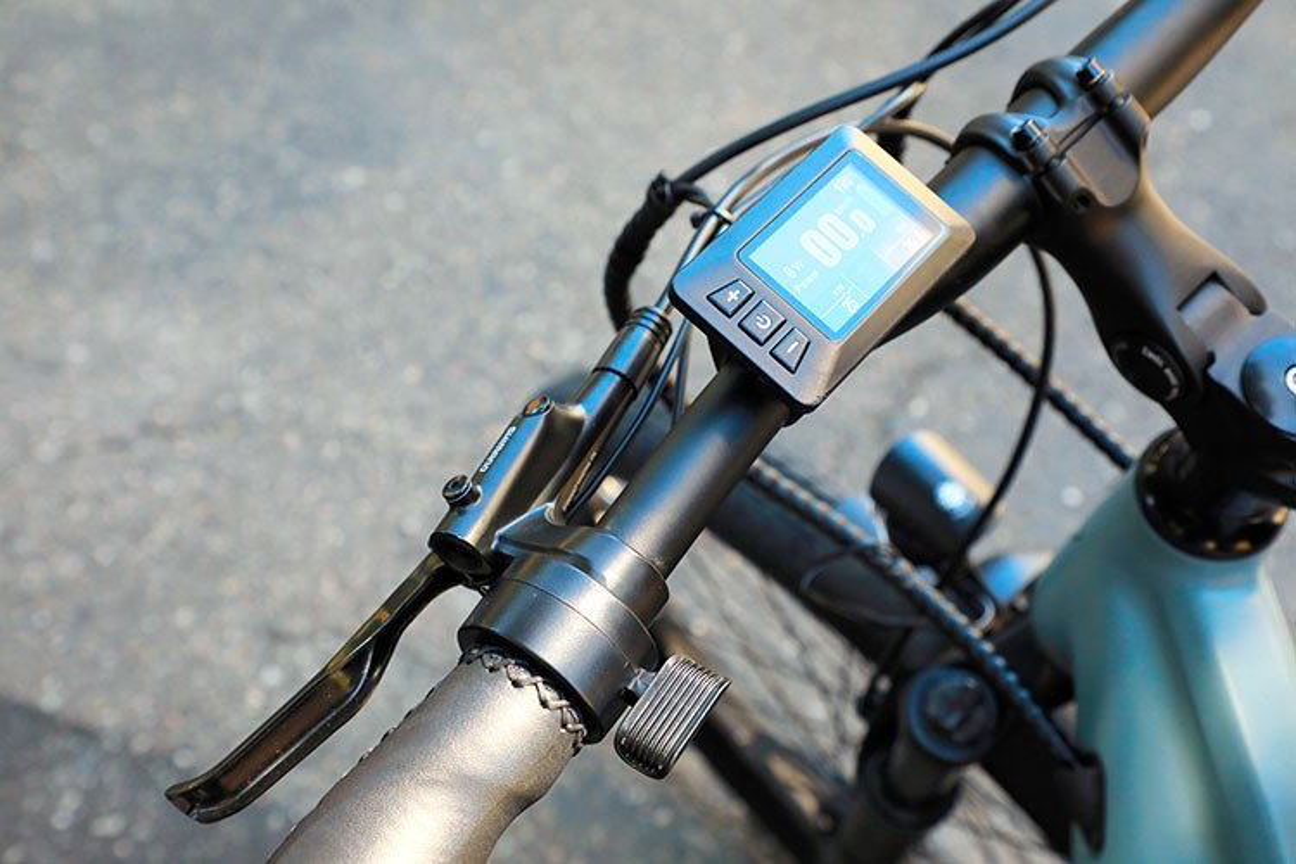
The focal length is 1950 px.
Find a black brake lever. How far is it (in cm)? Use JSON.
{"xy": [315, 705], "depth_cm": 51.0}
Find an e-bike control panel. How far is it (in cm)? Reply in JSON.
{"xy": [823, 265], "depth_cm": 51.4}
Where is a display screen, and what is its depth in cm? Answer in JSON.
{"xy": [842, 244], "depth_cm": 51.7}
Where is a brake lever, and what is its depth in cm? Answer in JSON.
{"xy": [450, 564], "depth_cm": 51.8}
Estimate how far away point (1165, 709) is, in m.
0.690
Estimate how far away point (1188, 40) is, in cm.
61.0
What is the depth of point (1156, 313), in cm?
58.9
